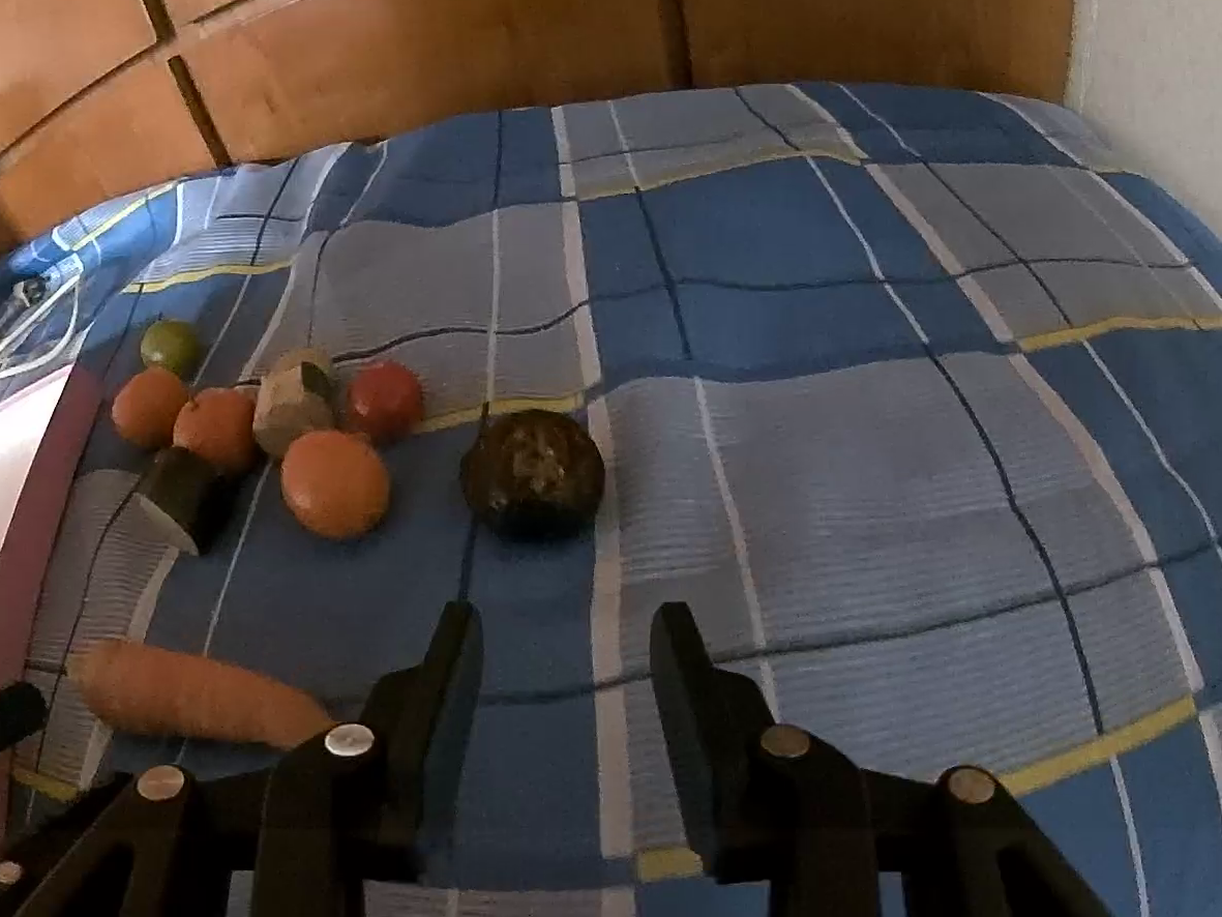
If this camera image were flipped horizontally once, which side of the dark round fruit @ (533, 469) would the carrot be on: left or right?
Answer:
Right
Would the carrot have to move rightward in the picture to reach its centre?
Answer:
Yes
